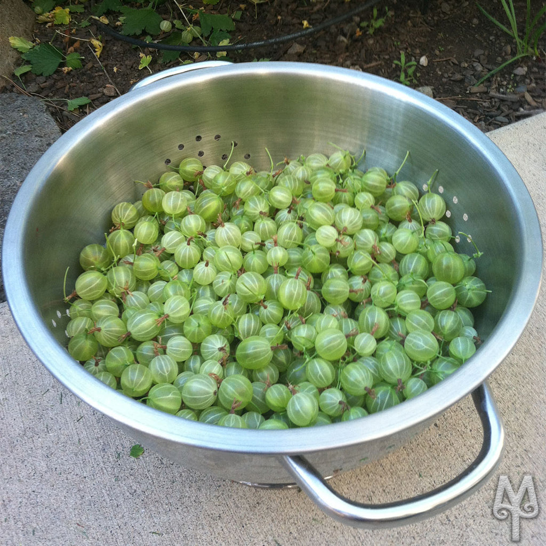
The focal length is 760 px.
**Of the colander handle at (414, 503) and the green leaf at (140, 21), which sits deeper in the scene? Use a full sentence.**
Of the pair the colander handle at (414, 503) and the green leaf at (140, 21), the one farther out is the green leaf.

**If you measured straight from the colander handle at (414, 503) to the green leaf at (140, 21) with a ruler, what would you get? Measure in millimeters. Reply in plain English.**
Straight-line distance, the colander handle at (414, 503) to the green leaf at (140, 21): 473 mm.

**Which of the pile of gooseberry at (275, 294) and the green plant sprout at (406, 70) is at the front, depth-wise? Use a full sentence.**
Of the pile of gooseberry at (275, 294) and the green plant sprout at (406, 70), nearest the camera position is the pile of gooseberry.

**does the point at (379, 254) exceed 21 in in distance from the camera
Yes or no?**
no

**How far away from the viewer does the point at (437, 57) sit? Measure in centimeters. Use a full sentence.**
The point at (437, 57) appears at a camera distance of 62.4 cm.

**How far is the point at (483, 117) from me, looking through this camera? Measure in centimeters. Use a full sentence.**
From the lens, the point at (483, 117) is about 58.9 cm away.

